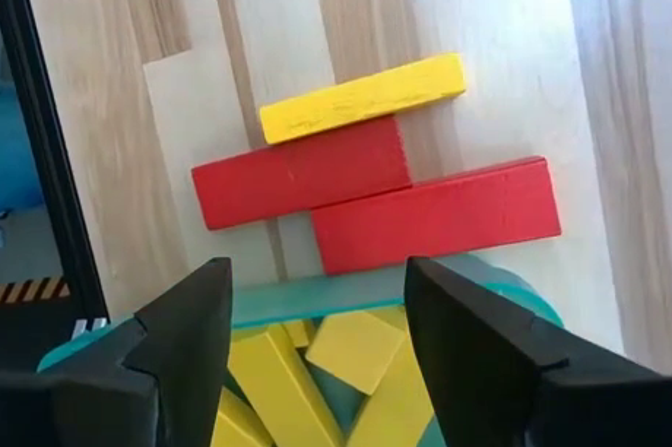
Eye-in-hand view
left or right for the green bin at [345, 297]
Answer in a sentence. Measured against the claw, the green bin at [345, 297] lies right.
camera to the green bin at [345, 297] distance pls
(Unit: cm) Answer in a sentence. The camera depth at the green bin at [345, 297] is 15.8 centimetres.
